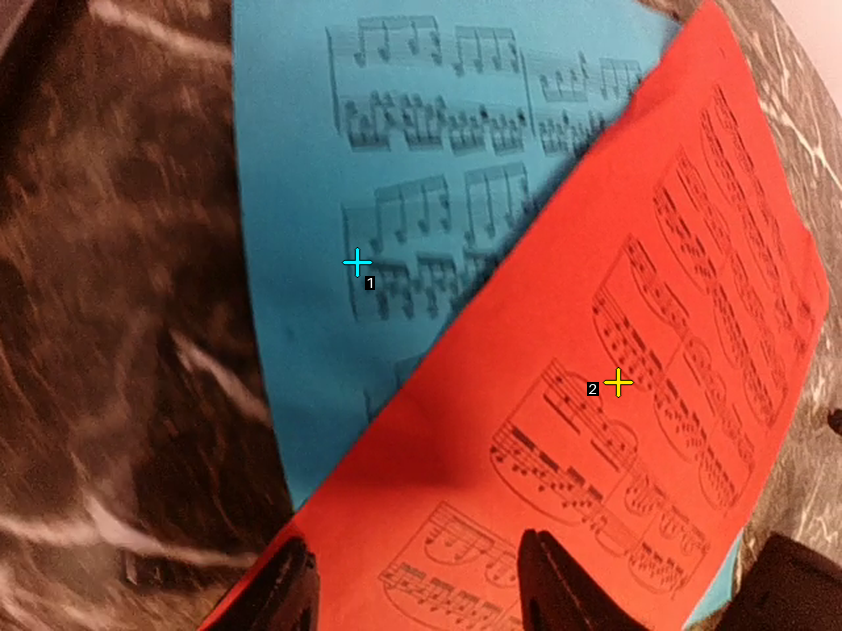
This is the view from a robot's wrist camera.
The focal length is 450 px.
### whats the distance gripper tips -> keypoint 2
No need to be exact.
3 inches away.

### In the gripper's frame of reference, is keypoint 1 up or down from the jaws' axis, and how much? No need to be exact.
Nudge it 2 inches up.

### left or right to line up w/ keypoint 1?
Looks like left.

